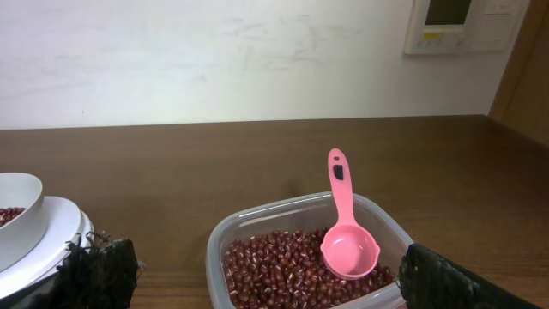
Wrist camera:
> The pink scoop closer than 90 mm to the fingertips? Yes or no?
no
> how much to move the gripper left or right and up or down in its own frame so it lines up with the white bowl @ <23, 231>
222 mm left and 93 mm down
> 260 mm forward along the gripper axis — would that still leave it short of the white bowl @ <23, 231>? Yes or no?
no
